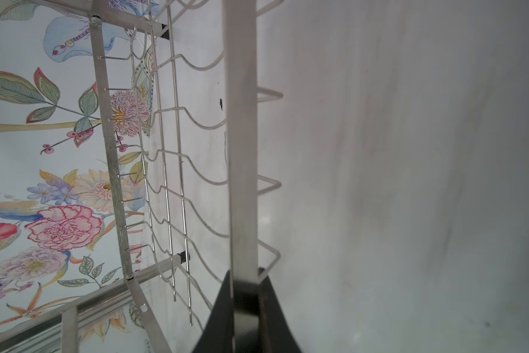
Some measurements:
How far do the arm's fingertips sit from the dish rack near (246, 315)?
0.026 meters

